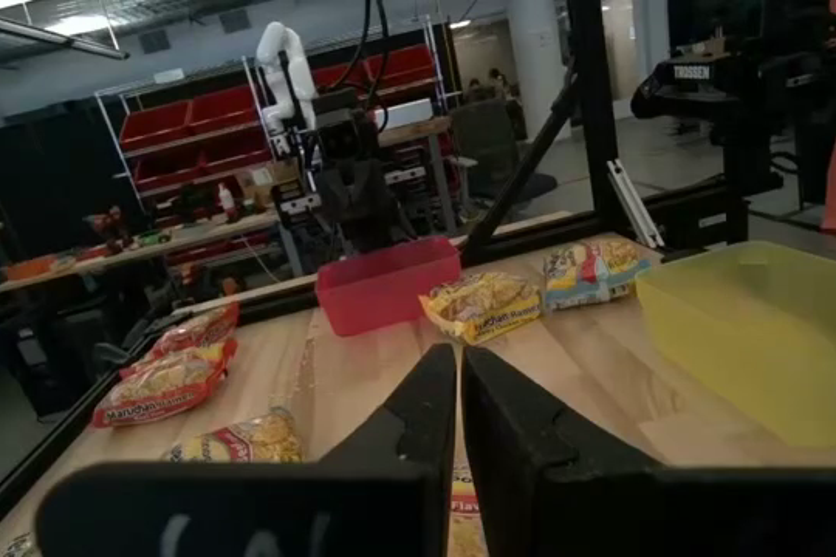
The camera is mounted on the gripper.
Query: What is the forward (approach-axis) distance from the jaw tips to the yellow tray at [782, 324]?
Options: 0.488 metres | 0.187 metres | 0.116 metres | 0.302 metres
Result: 0.302 metres
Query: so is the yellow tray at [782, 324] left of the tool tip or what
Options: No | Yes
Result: No
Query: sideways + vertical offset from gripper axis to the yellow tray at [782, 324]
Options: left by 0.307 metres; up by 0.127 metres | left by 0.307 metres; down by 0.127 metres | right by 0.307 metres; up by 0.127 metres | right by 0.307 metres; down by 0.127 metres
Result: right by 0.307 metres; down by 0.127 metres
